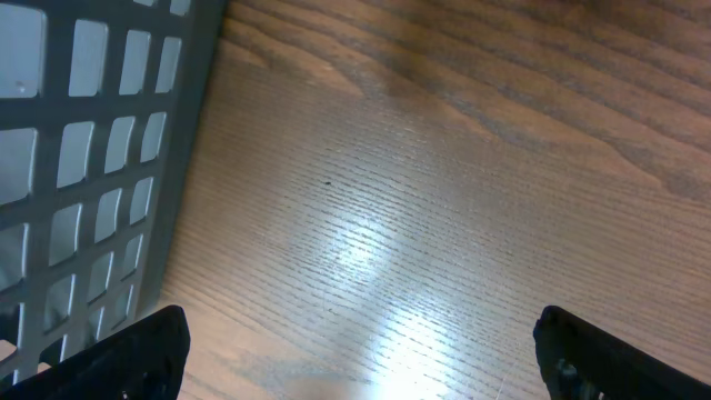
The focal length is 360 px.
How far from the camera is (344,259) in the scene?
232 millimetres

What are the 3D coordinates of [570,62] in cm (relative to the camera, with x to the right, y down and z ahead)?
(10.4, -6.8, 17.5)

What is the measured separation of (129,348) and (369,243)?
16.0 centimetres

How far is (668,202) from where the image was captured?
0.595 feet

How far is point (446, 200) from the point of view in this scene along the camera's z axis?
0.207m

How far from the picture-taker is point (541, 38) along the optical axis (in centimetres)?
17.5

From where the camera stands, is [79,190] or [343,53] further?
[343,53]

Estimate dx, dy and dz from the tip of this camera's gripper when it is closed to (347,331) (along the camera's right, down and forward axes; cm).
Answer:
(-0.7, 5.6, 15.1)

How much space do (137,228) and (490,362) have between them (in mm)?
226

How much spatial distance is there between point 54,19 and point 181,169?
12.8 centimetres

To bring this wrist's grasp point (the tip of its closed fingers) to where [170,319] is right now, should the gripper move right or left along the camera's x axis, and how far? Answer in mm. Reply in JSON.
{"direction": "left", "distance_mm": 46}

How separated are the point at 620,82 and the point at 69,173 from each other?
0.244m

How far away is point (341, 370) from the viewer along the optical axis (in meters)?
0.256

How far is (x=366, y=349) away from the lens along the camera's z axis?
0.808ft

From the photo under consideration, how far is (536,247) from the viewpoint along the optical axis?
0.203 metres

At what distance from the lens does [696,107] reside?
0.553 ft

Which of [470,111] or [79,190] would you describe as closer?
[79,190]

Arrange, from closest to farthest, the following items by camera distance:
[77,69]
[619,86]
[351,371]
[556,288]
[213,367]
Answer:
[77,69] → [619,86] → [556,288] → [351,371] → [213,367]

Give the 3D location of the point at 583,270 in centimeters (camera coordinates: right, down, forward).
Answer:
(12.6, 3.9, 20.0)

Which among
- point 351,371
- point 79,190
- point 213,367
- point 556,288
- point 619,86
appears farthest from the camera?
point 213,367

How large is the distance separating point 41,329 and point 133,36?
131 millimetres

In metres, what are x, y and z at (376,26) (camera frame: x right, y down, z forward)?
(0.009, -0.093, 0.191)

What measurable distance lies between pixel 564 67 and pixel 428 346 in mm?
180

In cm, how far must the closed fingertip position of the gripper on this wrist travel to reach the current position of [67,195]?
12.5

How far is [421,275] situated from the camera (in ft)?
0.731

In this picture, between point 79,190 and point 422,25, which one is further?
point 422,25

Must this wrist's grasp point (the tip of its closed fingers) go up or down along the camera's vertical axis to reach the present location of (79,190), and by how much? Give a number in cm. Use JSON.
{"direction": "up", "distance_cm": 3.8}
